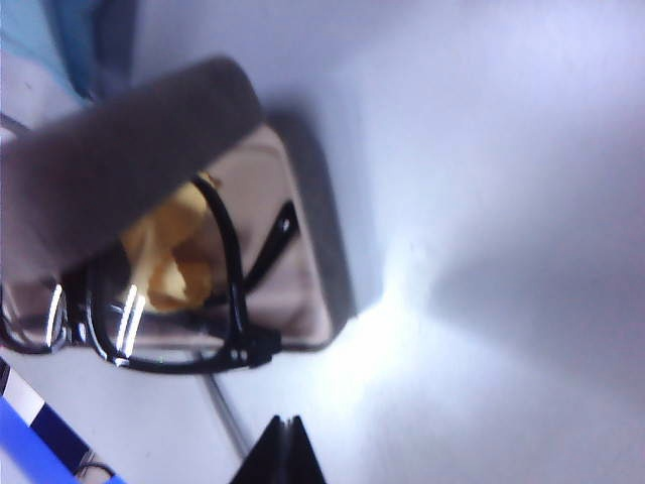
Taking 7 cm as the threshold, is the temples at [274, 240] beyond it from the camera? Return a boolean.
True

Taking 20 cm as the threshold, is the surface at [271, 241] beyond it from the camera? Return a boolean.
False

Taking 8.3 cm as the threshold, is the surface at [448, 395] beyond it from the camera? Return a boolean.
True

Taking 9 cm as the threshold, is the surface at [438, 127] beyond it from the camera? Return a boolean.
True

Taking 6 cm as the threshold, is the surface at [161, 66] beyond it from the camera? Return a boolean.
True

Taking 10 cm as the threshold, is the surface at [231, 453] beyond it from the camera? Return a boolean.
True

